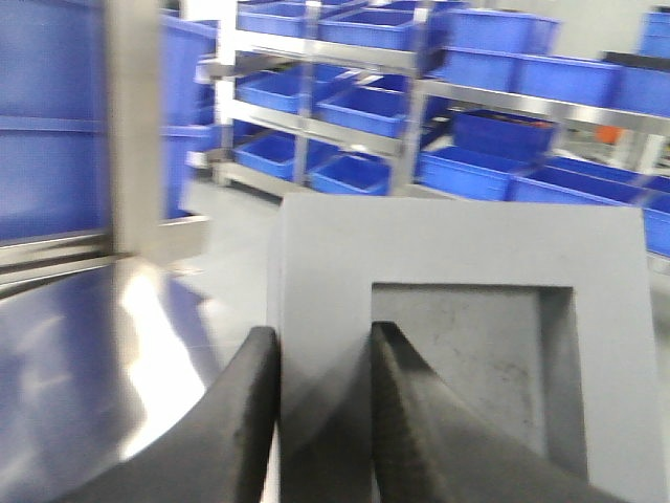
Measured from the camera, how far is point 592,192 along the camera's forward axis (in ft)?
7.883

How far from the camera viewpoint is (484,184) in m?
2.422

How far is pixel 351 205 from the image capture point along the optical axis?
0.393 ft

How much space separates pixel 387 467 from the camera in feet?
0.328

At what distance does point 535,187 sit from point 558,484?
7.814ft

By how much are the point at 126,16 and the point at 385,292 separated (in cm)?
60.6

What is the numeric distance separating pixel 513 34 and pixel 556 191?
27.29 inches

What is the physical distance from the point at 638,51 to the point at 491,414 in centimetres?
235.1

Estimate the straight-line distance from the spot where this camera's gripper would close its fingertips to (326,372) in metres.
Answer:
0.007

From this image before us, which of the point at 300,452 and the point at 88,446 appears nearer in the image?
the point at 300,452

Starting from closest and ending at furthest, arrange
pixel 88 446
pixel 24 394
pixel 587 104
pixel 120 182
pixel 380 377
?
pixel 380 377
pixel 88 446
pixel 24 394
pixel 120 182
pixel 587 104

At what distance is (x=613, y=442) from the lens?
0.391 feet

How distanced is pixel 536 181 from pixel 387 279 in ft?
7.625

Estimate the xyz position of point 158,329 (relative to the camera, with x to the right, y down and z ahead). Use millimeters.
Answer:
(-182, 109, 572)

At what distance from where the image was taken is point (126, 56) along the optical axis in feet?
2.055

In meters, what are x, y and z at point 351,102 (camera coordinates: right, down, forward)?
(0.158, -0.737, 2.957)

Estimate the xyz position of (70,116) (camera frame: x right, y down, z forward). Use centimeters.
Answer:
(-33.7, -15.2, 69.2)

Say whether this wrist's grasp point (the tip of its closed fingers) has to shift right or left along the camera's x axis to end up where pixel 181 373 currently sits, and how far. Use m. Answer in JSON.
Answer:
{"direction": "left", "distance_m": 0.139}

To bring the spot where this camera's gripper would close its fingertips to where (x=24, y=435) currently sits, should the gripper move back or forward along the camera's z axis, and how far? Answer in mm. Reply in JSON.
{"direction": "forward", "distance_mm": 292}

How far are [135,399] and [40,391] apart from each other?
84mm

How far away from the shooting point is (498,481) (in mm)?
62

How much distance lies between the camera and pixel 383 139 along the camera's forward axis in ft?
8.736

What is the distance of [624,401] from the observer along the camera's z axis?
0.121 meters

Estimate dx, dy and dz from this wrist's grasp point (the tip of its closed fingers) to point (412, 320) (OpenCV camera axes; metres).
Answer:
(0.022, -0.008, 0.006)

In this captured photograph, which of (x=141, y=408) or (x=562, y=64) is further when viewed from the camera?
(x=562, y=64)

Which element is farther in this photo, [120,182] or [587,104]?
[587,104]

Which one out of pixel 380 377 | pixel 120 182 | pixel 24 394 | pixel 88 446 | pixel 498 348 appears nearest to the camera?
pixel 380 377
